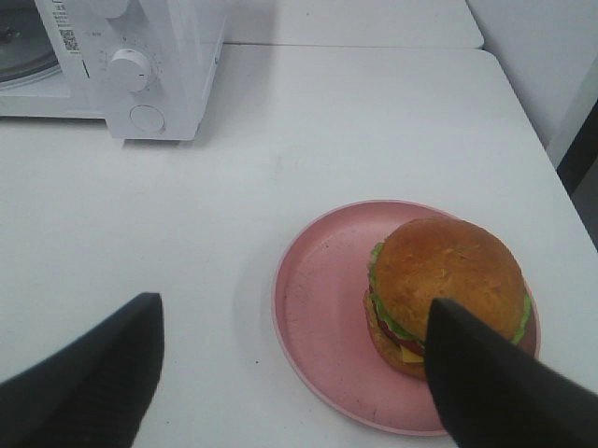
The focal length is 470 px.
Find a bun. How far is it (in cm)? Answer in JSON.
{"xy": [389, 350], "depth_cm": 33.9}
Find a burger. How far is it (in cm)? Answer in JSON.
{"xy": [434, 257], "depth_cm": 29.1}
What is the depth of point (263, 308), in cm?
39.8
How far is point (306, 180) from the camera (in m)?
0.503
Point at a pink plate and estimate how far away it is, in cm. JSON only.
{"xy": [319, 315], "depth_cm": 38.4}
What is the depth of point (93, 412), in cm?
7.9
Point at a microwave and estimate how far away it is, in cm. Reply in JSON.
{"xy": [132, 64], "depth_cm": 43.5}
